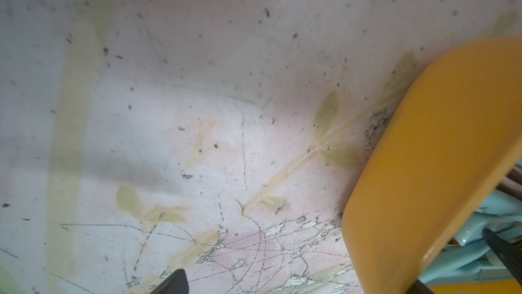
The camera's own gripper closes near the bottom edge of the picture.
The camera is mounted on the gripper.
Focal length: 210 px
Where is the shallow yellow plastic storage box at 486,99 left-right relative to the gripper fingers, and how far, in cm?
Answer:
right by 6.3 centimetres
remaining fingertip advance to the shallow yellow plastic storage box at 486,99, in cm?
Answer:
0.7 centimetres
